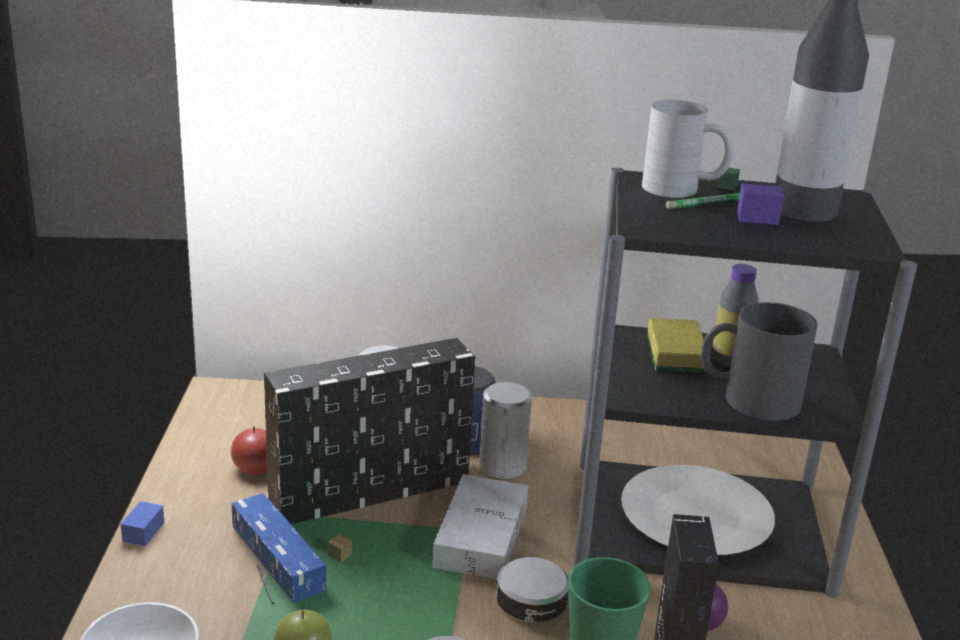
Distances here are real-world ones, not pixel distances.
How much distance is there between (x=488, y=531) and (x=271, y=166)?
0.648 metres

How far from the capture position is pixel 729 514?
1.565 metres

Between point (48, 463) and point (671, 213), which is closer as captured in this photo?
point (671, 213)

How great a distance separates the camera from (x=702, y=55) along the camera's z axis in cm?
166.2

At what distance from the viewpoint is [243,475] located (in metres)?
1.618

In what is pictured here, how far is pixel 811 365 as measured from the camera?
150.1 cm

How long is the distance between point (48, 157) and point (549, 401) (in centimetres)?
320.5

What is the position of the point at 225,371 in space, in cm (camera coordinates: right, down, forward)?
(-40.9, 8.3, 191.2)

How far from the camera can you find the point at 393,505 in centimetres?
157.4

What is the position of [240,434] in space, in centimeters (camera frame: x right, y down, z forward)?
(-32.4, 15.5, 160.7)

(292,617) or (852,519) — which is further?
(852,519)

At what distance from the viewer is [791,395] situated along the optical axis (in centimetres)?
136.5

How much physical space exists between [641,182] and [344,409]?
1.514ft

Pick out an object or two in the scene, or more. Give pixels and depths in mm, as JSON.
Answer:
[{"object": "pencil", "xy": [702, 200], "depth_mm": 1380}, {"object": "box", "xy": [368, 428], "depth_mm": 1514}]

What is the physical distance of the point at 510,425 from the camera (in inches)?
62.88

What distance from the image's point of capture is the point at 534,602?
1.365m

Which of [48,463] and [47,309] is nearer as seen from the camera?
[48,463]

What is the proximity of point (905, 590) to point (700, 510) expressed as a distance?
1607mm
